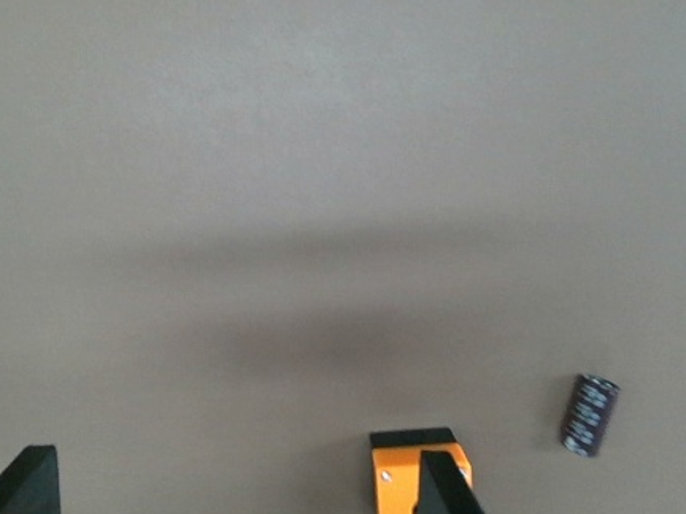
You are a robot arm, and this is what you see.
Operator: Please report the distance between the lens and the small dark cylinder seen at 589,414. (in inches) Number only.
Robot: 19.6
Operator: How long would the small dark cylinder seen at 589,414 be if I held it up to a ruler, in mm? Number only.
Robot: 66
